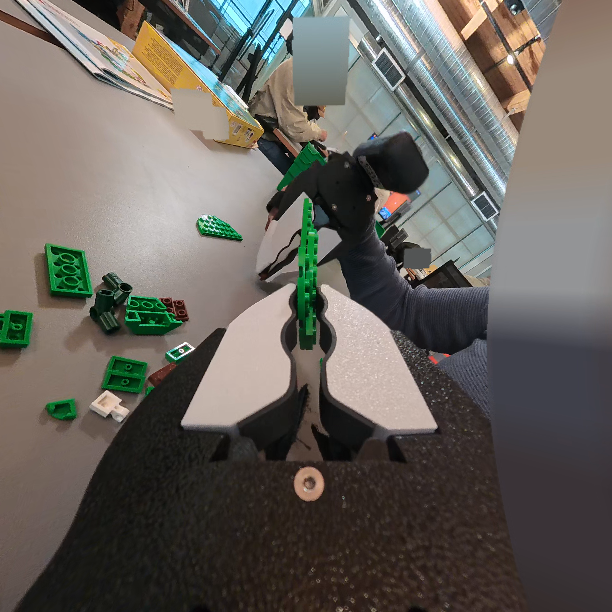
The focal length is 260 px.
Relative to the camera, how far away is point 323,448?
19.7 cm

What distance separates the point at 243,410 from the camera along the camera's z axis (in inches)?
2.64

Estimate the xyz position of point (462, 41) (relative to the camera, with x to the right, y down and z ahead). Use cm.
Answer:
(213.9, -362.5, 352.1)

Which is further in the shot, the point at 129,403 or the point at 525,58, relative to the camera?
the point at 525,58

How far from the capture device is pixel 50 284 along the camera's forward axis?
0.12 metres

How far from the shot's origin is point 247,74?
70.39 inches

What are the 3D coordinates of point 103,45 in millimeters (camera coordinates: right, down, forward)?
(-300, -386, 380)

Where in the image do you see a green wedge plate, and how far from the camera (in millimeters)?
(218, 227), 292 millimeters

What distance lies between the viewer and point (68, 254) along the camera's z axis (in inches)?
5.54

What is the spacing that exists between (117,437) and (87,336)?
93mm

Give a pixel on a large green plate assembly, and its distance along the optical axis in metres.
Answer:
(307, 274), 0.123 metres

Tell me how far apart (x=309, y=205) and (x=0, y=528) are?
0.19 meters

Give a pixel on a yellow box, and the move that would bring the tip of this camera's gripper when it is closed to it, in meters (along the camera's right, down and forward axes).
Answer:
[185, 76], offset (-0.219, -0.408, 0.323)

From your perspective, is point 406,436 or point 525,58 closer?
point 406,436

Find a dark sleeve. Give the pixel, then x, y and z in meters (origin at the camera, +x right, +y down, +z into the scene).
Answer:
(414, 308), at (0.184, 0.004, 0.438)

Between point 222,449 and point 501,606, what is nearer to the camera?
point 501,606

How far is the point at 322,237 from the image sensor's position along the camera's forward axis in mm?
271

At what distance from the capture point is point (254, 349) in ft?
0.28

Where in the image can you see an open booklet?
(92, 49)

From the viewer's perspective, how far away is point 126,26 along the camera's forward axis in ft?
8.24

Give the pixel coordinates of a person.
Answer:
[288, 109]

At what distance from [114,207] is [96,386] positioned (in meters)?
0.15

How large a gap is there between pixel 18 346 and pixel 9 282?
0.04 m
